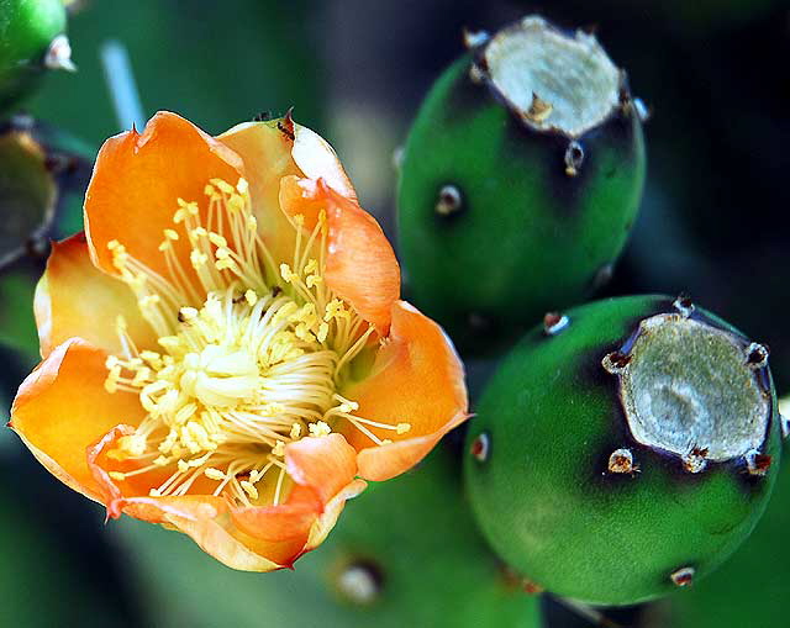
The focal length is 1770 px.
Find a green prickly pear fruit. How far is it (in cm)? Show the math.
Position in the image: (519, 179)
Opposite edges: (459, 342), (570, 33)
Size in pixels = √((570 - 459)² + (342 - 33)²) = 328 px
Real size ≈ 4.7 cm
Distance = focal length · real size / size in pixels = 1770 · 4.7 / 328 = 25.4 cm
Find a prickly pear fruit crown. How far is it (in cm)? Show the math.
Position in the image: (693, 391)
Opposite edges: (630, 342), (762, 444)
Size in pixels = √((762 - 630)² + (444 - 342)²) = 167 px
Real size ≈ 2.1 cm
Distance = focal length · real size / size in pixels = 1770 · 2.1 / 167 = 22.3 cm
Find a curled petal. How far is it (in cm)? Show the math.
Position in the image: (257, 523)
Opposite edges: (111, 513), (363, 486)
Size in pixels = √((363 - 111)² + (513 - 486)²) = 253 px
Real size ≈ 3.1 cm
Distance = focal length · real size / size in pixels = 1770 · 3.1 / 253 = 21.7 cm
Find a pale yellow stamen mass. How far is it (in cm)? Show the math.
Position in the image: (233, 352)
Opposite edges: (231, 497), (241, 179)
Size in pixels = √((241 - 231)² + (497 - 179)²) = 318 px
Real size ≈ 4.4 cm
Distance = focal length · real size / size in pixels = 1770 · 4.4 / 318 = 24.5 cm
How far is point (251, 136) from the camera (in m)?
0.237
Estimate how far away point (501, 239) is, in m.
0.253
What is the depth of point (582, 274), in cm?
25.8
